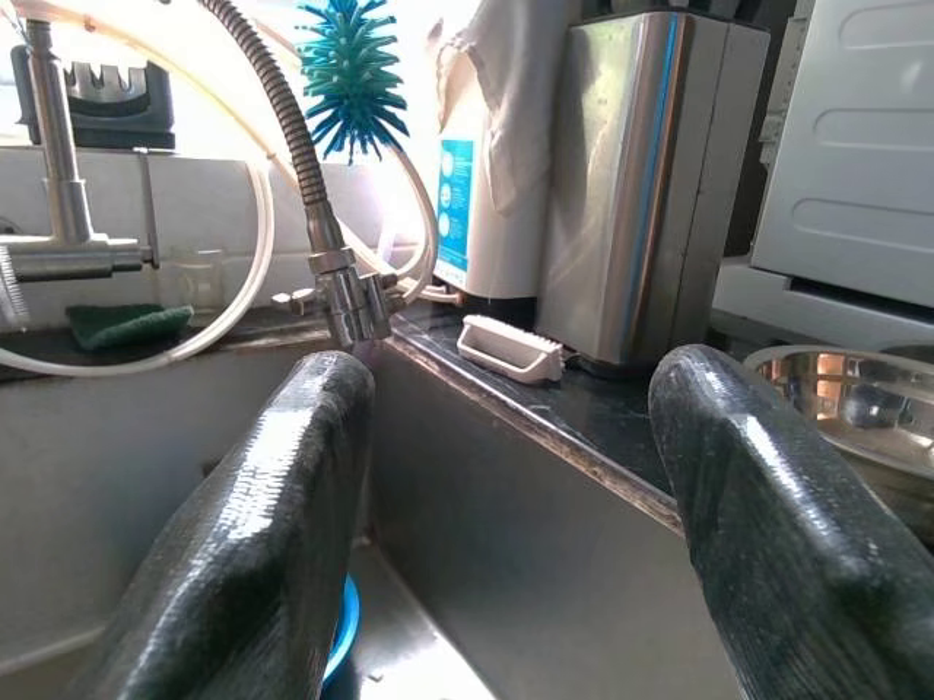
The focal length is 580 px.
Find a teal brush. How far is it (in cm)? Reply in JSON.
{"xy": [345, 61], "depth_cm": 30.3}
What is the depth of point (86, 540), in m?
0.404
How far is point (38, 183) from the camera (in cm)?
37.3
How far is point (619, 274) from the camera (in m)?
0.375
